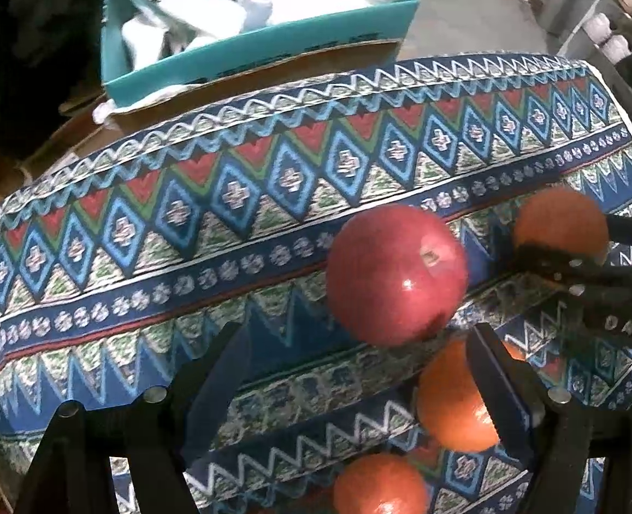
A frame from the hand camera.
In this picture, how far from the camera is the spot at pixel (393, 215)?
0.147 m
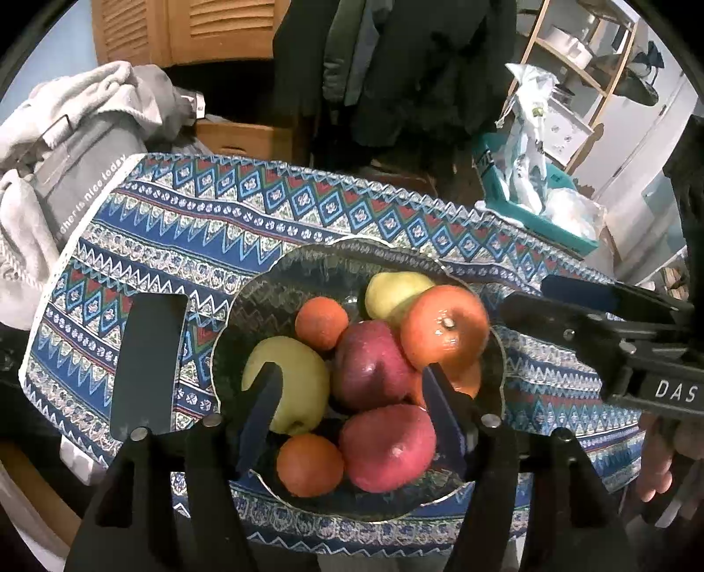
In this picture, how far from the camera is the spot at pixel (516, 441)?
0.061 m
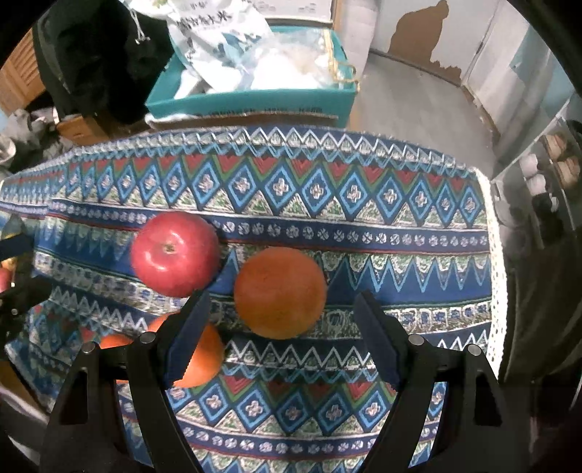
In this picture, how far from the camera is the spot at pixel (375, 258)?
0.193 m
